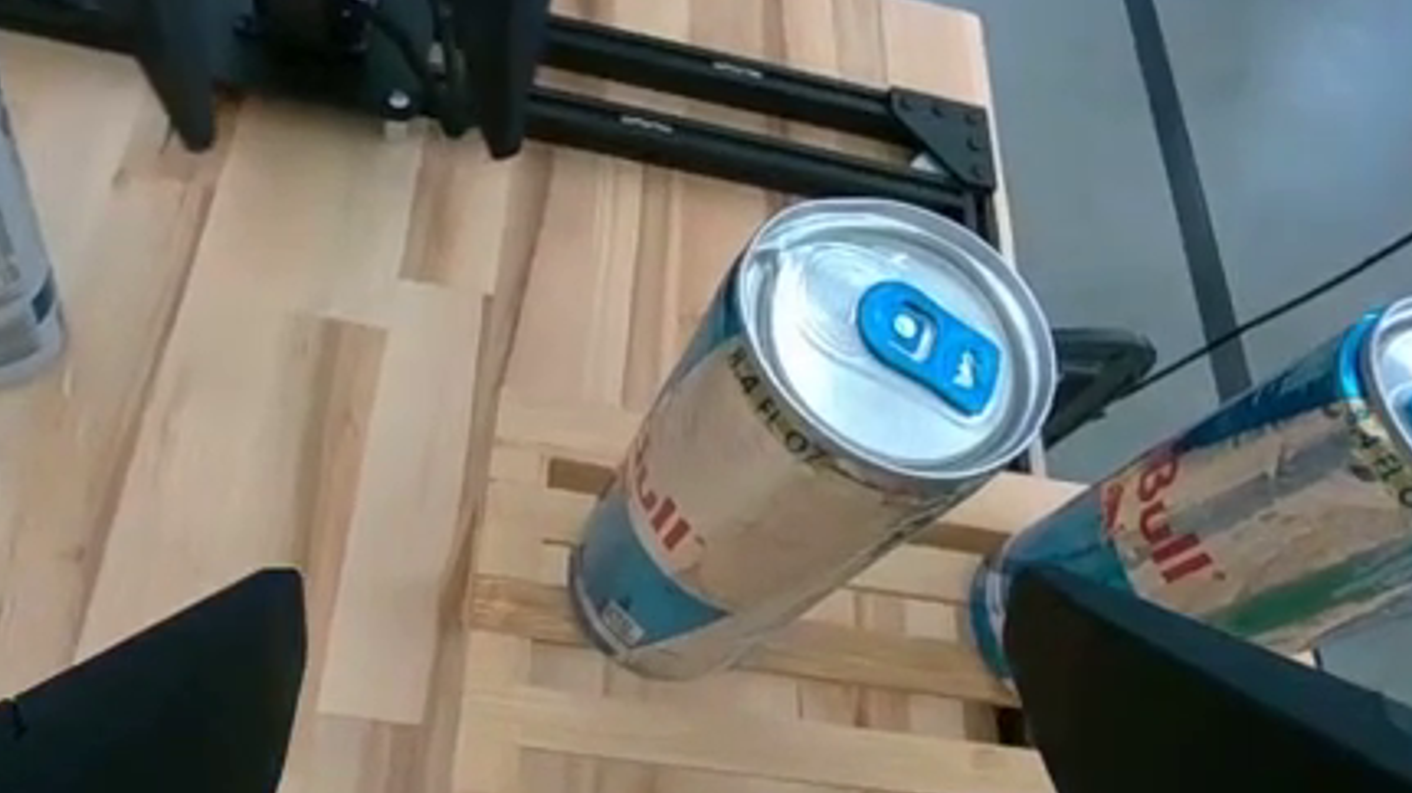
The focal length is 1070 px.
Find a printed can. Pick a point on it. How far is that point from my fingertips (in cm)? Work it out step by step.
Where the fingertips would meet: pixel (674, 606), depth ≈ 10.9 cm
Printed can: pixel (1374, 493), depth ≈ 18.6 cm
Ahead = object depth - fingertip depth = 18.6 - 10.9 = 7.7 cm
Right of the fingertips ≈ 13.0 cm
Down from the fingertips ≈ -0.6 cm
Distance = sqrt(ahead^2 + right^2 + down^2) = sqrt(7.7^2 + 13.0^2 + (-0.6)^2) = 15.1 cm
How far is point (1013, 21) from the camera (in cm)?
207.5
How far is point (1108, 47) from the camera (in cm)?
209.7
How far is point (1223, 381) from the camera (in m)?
1.749
